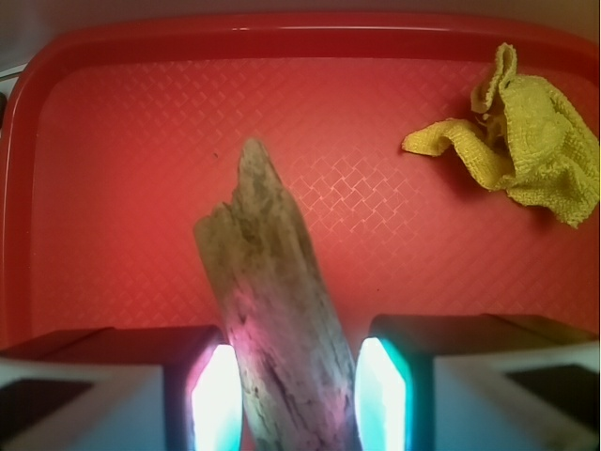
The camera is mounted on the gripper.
Please report the distance between the lens and point (591, 123). I need it in mm. Roughly is fine. Return JSON. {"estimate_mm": 160}
Could you estimate how far point (367, 106) is from the camera? I need it in mm. Roughly is fine. Return JSON. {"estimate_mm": 172}
Depth-wise, point (557, 174) or point (83, 294): which comes first? Return JSON. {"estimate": "point (557, 174)"}
From the camera, how far is point (88, 14)? I need it in mm. Roughly is fine. Return JSON. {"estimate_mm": 165}
Point (88, 14) and point (83, 294): distance? I need it in mm. Roughly is fine. Return JSON. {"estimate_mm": 167}
Estimate the true distance between point (131, 290) and point (591, 123). I need it in mm. Roughly is fine. Return JSON. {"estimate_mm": 289}
